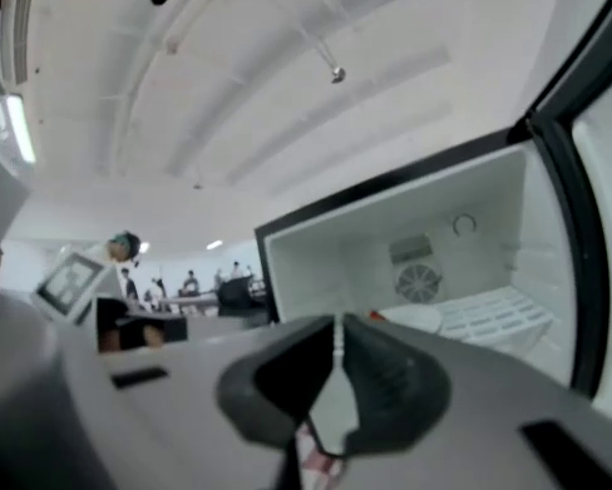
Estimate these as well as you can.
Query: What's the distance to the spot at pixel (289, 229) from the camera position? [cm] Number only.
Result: 26.8
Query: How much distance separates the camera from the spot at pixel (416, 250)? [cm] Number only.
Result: 33.9
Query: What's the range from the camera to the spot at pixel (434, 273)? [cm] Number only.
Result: 31.7
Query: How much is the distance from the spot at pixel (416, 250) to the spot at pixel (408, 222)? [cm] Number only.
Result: 5.9
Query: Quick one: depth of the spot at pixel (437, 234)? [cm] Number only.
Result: 31.4
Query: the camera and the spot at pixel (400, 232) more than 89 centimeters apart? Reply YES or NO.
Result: NO
